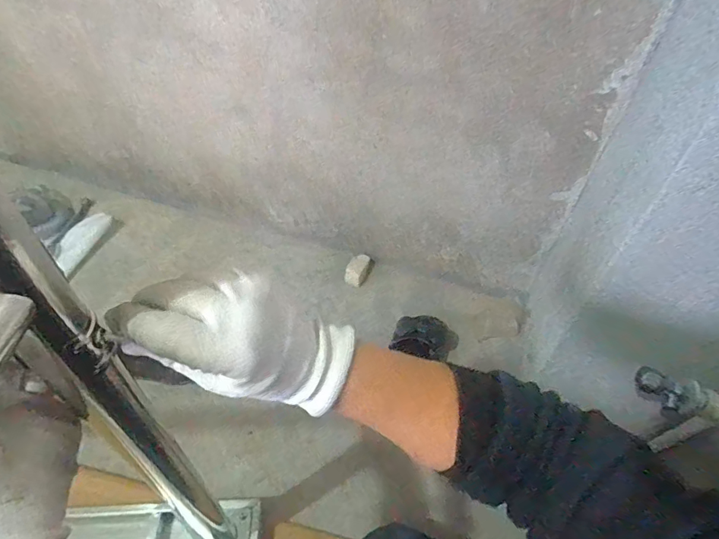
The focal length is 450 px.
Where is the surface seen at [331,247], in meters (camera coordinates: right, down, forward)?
(-0.069, -0.055, 1.109)

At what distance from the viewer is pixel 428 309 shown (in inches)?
43.16

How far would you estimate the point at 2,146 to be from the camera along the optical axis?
1.23 meters

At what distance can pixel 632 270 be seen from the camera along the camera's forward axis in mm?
595

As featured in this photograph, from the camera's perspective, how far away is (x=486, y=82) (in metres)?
0.73

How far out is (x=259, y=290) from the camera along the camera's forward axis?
258mm

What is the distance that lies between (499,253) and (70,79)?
101.6 centimetres

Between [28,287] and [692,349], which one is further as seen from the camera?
[692,349]

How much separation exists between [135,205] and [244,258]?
1.195 ft

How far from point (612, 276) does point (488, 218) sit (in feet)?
1.11

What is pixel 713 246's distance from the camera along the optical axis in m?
0.55

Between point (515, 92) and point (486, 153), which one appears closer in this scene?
point (515, 92)

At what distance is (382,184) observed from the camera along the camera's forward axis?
0.93 m

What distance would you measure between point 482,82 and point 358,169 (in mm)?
292

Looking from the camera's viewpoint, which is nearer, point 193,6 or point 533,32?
point 533,32

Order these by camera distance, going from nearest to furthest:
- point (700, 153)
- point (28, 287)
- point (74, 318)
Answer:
1. point (28, 287)
2. point (74, 318)
3. point (700, 153)

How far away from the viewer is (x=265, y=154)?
96.5cm

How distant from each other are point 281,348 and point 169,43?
31.70 inches

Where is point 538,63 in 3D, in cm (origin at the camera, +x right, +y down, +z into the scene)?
(27.8, -32.0, 69.3)

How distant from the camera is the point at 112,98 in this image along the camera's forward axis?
98.2 cm

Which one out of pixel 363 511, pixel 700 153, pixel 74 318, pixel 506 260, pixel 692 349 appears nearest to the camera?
pixel 74 318

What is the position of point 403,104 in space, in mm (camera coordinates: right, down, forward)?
(77, -292, 790)

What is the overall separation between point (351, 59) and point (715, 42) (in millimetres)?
495
